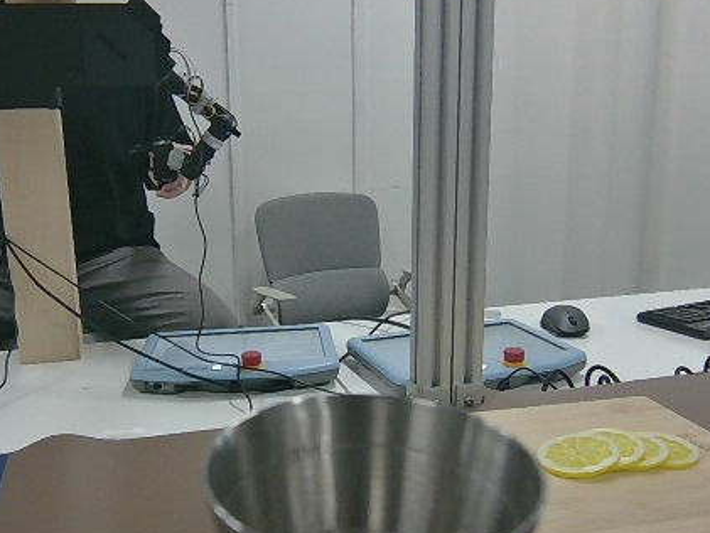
Does the camera see the spot at pixel x=484, y=260 from a shorter distance than the spot at pixel x=645, y=105? Reply YES or NO.
YES

